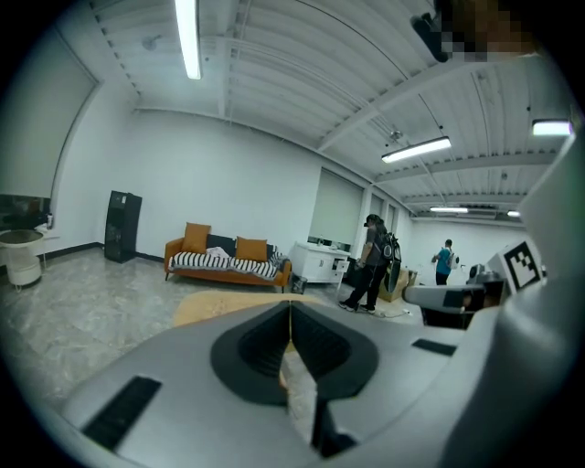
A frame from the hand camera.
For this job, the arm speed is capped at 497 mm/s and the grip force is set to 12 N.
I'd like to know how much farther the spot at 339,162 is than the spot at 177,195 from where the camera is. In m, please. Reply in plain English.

It's 0.86 m deeper.

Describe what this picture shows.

A wide-angle view past a gripper shows a large white-walled room with an orange sofa against the wall, a white cabinet, and people standing on the right.

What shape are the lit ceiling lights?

They are long, narrow rectangles.

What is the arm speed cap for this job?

The arm speed is capped at 497 mm/s.

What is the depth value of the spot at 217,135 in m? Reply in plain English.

The camera is 1.90 m from the spot at 217,135.

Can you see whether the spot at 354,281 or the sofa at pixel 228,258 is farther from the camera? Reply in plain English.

The spot at 354,281 is more distant.

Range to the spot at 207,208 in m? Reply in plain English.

2.01 m or so.

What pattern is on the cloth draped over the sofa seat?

The cloth has black and white stripes.

